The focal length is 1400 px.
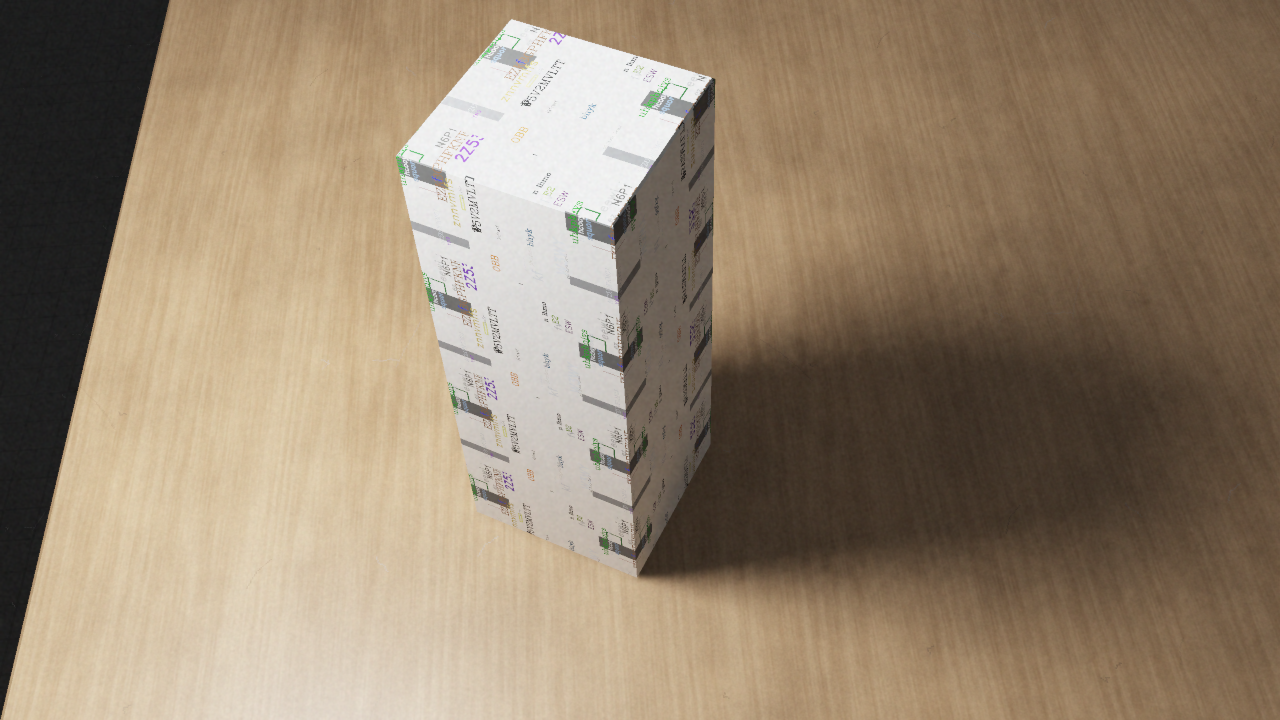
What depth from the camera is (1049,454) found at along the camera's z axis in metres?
0.56

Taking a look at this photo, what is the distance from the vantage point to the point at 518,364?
45.6cm

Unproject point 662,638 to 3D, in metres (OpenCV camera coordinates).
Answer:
(0.008, 0.103, 0.515)

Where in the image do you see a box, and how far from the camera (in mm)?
(572,283), 409 mm

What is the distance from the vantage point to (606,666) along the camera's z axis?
50.9 centimetres

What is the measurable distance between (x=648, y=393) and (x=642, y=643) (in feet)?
0.35

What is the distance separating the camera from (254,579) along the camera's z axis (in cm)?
53.6

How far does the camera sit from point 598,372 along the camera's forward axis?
43.8cm

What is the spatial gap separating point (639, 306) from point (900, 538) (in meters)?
0.17

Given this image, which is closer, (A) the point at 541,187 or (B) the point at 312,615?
(A) the point at 541,187

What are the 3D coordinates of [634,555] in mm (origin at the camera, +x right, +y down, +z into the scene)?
(-2, 72, 518)

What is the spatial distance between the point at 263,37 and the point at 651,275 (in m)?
0.40

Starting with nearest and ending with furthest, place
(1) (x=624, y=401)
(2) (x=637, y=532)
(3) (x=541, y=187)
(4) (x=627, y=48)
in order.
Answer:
(3) (x=541, y=187), (1) (x=624, y=401), (2) (x=637, y=532), (4) (x=627, y=48)

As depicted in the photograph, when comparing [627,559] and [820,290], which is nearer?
[627,559]

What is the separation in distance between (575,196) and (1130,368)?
0.30 meters

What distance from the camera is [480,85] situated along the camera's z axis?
16.50 inches

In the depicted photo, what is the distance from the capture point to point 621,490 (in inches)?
19.14

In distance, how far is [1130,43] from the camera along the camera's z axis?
71.6cm
